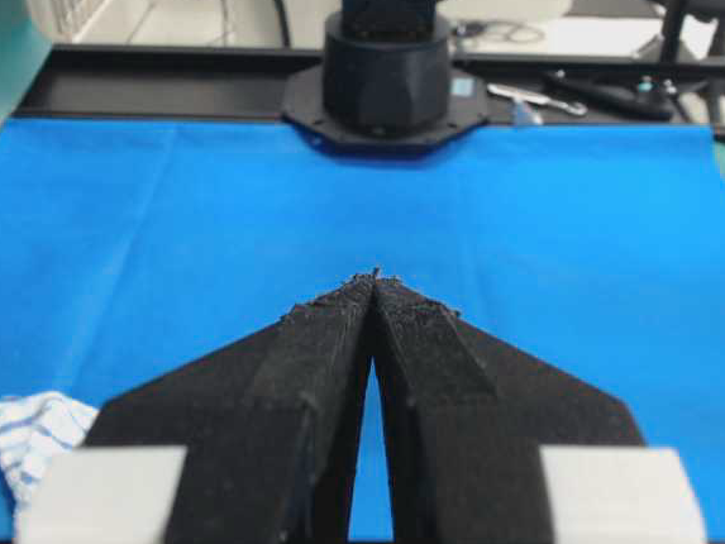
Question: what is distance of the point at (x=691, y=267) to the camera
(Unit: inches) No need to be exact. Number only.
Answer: 24

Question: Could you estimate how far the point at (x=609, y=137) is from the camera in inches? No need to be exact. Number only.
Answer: 31

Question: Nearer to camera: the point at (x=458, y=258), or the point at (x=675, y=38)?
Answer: point at (x=458, y=258)

